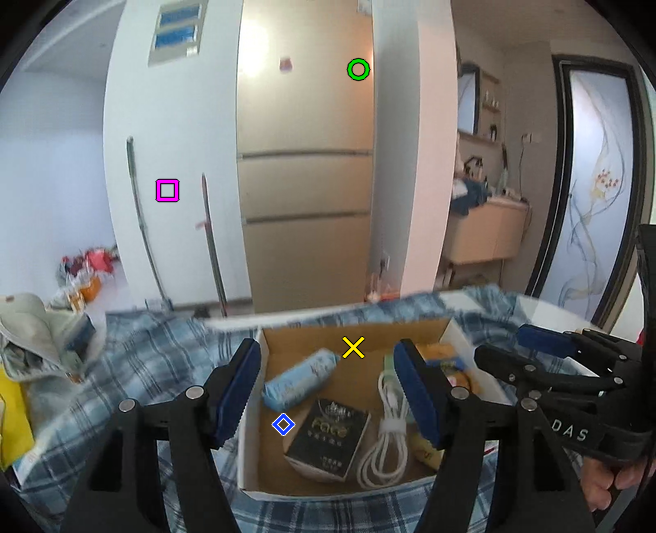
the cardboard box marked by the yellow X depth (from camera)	0.295 m.
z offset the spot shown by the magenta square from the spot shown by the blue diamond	0.965 m.
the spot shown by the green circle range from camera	0.714 m.
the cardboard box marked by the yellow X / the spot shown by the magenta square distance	1.415 m.
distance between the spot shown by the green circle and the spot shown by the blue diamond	1.071 m.
